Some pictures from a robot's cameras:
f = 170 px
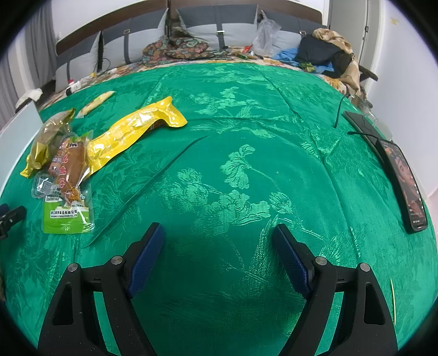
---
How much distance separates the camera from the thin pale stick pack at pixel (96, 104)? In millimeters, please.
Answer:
275 millimeters
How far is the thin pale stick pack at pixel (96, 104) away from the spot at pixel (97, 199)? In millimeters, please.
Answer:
276 millimeters
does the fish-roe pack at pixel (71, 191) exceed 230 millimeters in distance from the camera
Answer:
no
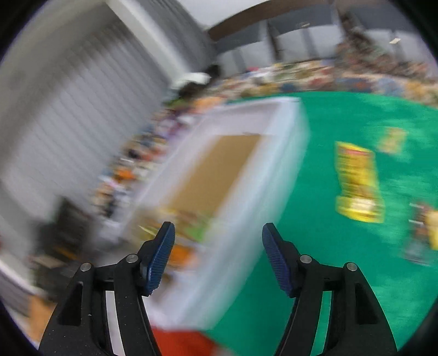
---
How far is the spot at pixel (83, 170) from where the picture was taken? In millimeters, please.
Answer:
2091 millimeters
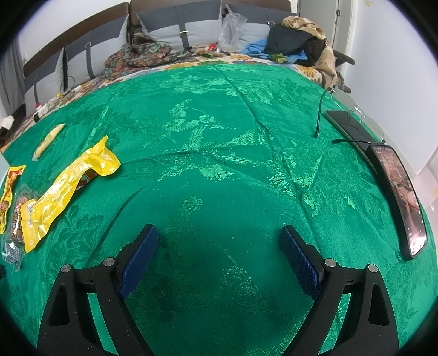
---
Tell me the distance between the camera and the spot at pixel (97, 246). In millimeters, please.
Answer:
108 millimeters
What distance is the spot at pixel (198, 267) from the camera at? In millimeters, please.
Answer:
104 millimeters
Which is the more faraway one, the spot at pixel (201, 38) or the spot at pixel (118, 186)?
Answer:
the spot at pixel (201, 38)
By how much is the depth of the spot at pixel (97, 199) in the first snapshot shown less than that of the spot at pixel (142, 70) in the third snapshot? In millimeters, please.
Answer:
533 millimeters
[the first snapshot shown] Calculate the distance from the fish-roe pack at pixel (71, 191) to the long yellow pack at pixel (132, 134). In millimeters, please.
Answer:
100 millimeters
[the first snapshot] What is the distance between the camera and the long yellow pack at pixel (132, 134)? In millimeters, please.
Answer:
182 millimeters
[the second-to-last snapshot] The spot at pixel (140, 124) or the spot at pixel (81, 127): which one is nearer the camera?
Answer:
the spot at pixel (81, 127)
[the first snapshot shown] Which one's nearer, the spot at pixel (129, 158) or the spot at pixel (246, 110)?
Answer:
the spot at pixel (129, 158)
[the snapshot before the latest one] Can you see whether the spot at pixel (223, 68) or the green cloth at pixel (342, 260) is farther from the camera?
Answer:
the spot at pixel (223, 68)
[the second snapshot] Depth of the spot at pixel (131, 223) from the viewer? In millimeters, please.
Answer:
425 millimeters
